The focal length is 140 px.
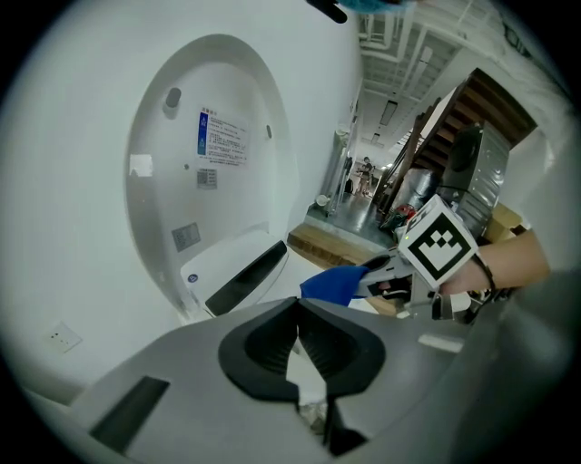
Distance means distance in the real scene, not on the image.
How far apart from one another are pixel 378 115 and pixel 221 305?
433.1 centimetres

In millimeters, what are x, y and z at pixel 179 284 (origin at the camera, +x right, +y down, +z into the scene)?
(-207, 98, 202)

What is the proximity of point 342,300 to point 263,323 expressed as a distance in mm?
149

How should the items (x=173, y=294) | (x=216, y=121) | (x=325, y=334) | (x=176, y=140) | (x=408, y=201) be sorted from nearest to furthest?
(x=325, y=334)
(x=176, y=140)
(x=173, y=294)
(x=216, y=121)
(x=408, y=201)

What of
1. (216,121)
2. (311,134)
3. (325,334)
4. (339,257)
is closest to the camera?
(325,334)

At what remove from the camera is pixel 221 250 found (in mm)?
321

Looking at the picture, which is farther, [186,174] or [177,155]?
[186,174]

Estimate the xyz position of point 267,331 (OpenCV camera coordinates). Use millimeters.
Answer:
(-14, 59, 69)

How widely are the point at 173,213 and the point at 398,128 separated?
4.63 m

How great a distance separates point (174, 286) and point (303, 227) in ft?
4.08

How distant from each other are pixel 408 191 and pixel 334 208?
139.7cm

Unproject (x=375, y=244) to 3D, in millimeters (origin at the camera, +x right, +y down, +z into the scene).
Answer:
(839, 135, 1258)

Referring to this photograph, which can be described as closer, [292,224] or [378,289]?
[378,289]

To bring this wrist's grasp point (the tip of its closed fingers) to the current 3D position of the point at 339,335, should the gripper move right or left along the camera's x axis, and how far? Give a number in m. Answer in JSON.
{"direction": "right", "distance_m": 0.018}

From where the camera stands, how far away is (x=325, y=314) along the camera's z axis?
0.08 m

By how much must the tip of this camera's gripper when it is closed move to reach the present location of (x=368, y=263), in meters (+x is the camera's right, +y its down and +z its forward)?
(0.126, 0.004, 0.111)

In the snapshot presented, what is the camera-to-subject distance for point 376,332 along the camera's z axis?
0.05 meters

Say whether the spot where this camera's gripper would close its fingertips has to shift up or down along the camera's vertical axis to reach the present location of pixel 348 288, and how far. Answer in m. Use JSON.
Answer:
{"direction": "down", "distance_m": 0.030}

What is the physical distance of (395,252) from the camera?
184mm

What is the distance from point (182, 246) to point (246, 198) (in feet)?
0.64

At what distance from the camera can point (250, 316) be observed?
0.242 ft

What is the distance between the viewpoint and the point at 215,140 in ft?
0.73

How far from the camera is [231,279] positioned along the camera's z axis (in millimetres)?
268

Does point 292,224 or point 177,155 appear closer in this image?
point 177,155

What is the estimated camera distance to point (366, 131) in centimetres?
361.3

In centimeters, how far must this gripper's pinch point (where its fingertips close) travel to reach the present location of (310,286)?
11.5

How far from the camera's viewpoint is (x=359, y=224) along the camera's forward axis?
1649 mm
